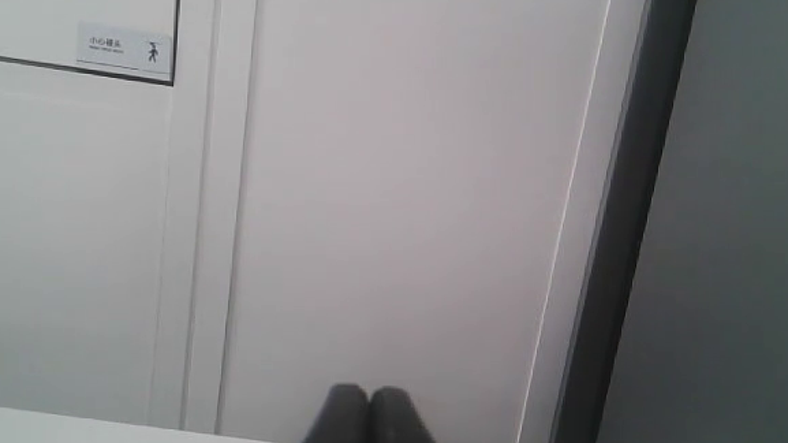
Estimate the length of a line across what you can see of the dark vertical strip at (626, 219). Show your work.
Actual size ≈ 6.0 cm
Edges: (599, 213), (645, 223)
Size in pixels = √((645 - 599)² + (223 - 213)²) = 47 px
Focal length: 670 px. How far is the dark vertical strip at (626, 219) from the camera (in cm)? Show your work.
Distance from the camera = focal length · actual size / size in pixels = 670 · 6.0 / 47 = 85.5 cm
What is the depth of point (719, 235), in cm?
86.3
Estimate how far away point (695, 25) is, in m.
0.83
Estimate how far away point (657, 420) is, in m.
0.92
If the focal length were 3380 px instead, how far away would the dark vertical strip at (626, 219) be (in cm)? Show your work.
Distance from the camera = focal length · actual size / size in pixels = 3380 · 6.0 / 47 = 431.5 cm
